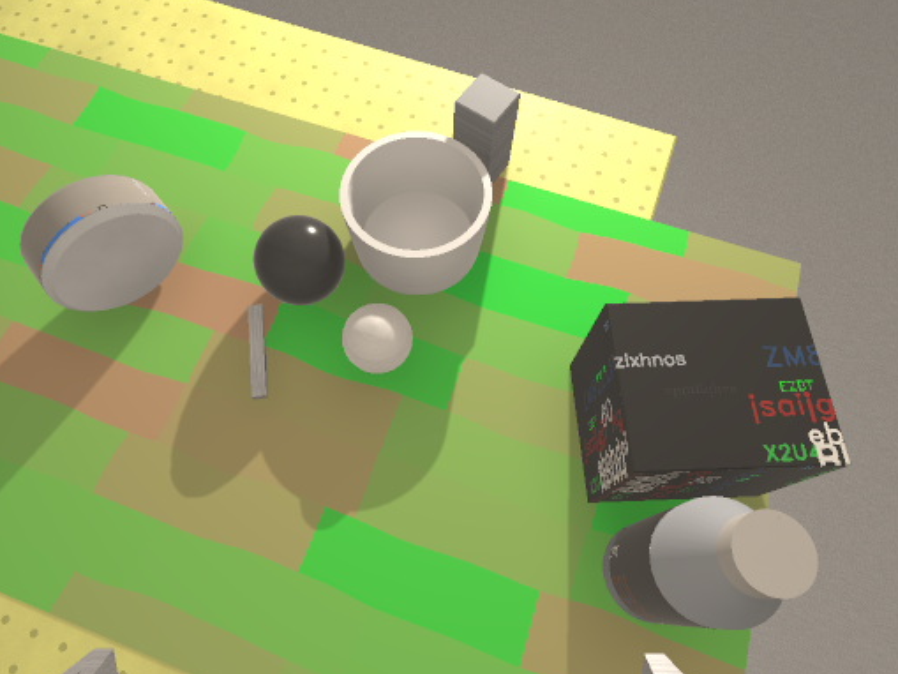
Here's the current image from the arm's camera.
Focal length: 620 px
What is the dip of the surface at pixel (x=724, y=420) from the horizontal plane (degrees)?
0 degrees.
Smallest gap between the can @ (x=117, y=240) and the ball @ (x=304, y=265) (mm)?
49 millimeters.
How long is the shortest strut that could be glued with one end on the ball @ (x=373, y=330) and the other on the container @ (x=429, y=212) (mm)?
20 millimeters.
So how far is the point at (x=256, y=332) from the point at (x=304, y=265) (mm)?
63 millimeters.
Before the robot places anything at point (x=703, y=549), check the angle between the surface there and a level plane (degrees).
64 degrees.
